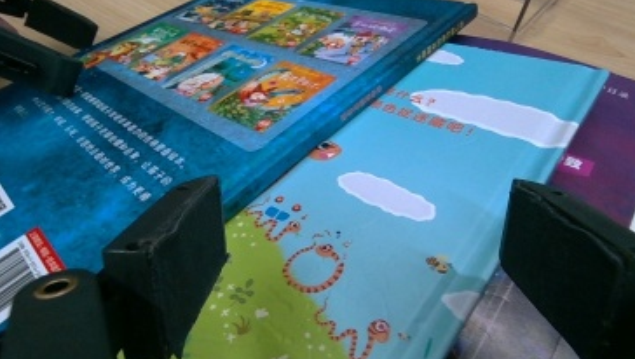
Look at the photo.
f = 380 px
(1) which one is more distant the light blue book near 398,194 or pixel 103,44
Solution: pixel 103,44
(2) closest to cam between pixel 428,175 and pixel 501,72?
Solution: pixel 428,175
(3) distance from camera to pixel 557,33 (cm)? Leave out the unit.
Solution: 30.0
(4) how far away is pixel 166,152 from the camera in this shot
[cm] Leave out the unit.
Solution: 16.9
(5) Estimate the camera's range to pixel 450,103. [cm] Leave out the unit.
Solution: 16.6
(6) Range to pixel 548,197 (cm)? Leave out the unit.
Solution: 8.0
